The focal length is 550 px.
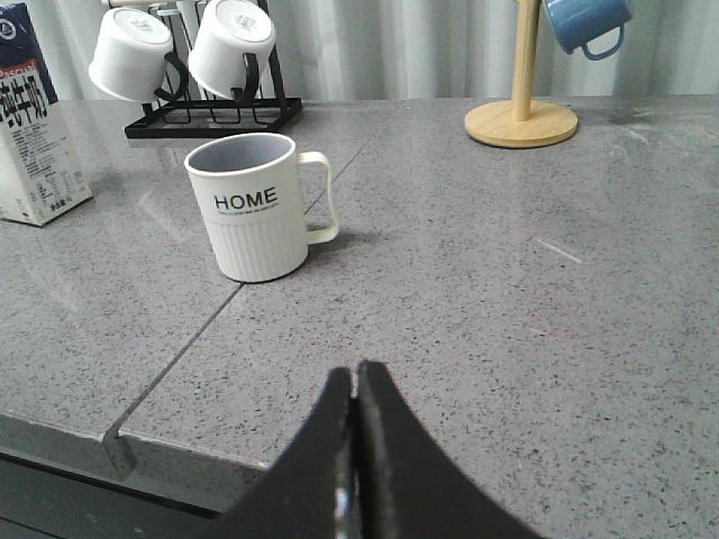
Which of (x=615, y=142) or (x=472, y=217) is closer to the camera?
(x=472, y=217)

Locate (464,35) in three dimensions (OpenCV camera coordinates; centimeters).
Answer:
(14.9, -30.4, 76.5)

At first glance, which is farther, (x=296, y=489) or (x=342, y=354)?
(x=342, y=354)

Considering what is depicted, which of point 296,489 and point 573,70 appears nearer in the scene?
point 296,489

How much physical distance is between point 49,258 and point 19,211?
0.097 m

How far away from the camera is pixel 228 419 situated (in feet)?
1.047

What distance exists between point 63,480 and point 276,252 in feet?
0.666

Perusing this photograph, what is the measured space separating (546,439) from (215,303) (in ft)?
0.823

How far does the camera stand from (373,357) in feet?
1.149

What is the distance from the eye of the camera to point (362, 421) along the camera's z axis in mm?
96

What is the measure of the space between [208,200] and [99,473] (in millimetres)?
188

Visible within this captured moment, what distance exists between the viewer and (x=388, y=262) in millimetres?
442

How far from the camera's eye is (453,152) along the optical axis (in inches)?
24.47

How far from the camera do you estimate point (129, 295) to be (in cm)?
44.1

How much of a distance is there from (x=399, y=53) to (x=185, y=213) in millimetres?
412

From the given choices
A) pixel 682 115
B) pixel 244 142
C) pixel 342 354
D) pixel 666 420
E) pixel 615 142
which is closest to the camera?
pixel 666 420

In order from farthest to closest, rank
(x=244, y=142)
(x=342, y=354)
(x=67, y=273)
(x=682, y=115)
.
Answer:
(x=682, y=115)
(x=67, y=273)
(x=244, y=142)
(x=342, y=354)

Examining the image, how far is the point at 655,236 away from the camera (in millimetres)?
432

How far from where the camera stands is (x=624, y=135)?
1.989 ft

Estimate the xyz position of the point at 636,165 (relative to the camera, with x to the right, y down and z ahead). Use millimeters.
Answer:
(272, -88, 541)

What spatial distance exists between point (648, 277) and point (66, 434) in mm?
389

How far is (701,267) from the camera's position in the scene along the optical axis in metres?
0.392

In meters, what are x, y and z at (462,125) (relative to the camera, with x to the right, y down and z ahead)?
(0.133, -0.164, 0.693)
